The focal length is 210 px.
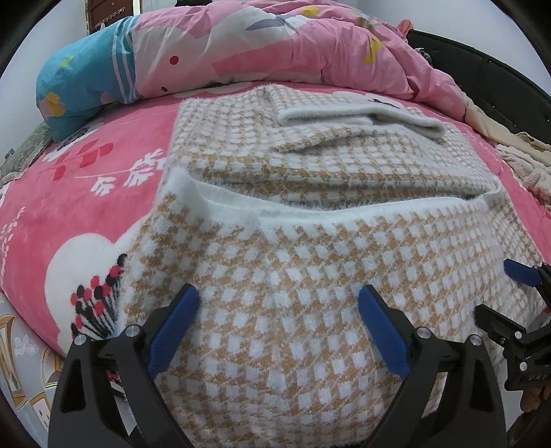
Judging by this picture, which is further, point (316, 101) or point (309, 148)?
point (316, 101)

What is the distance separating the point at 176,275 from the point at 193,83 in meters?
0.469

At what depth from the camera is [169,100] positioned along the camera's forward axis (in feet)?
1.213

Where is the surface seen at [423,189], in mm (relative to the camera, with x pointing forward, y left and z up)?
(135, -116, 33)

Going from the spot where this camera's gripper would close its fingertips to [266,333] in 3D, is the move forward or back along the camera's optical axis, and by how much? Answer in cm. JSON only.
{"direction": "back", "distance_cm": 3.6}

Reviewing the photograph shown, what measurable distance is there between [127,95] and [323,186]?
1.805 feet

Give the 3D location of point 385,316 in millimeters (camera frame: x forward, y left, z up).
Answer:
(79, -48, -37)

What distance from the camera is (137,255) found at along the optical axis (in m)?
0.099

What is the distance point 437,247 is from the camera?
107mm

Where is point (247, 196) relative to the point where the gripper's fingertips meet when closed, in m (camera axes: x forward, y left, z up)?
(0.002, 0.018, 0.057)

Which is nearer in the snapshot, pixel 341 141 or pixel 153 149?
pixel 341 141

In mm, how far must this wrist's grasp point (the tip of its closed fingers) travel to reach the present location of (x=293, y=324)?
37

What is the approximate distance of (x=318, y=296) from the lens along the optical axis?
0.102 metres

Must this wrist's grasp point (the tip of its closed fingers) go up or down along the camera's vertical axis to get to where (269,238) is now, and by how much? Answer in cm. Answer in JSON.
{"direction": "up", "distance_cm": 3.1}

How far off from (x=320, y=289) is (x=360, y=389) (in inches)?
2.37

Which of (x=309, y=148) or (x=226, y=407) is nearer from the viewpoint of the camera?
(x=226, y=407)

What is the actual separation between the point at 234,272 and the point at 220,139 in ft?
0.362

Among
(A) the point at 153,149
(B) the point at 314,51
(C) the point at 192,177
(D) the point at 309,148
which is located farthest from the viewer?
(B) the point at 314,51

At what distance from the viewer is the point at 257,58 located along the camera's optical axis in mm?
332

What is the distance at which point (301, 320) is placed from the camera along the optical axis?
0.097 metres

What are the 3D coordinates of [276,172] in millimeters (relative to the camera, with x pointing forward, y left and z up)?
(137, -1, 39)

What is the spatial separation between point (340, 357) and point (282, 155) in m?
0.135

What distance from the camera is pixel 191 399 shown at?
7.7 cm

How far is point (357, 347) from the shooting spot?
9.1 cm

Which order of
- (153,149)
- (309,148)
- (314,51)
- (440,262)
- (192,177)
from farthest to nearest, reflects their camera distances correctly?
1. (314,51)
2. (153,149)
3. (309,148)
4. (192,177)
5. (440,262)

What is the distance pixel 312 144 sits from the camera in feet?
0.508

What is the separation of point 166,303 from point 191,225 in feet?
0.151
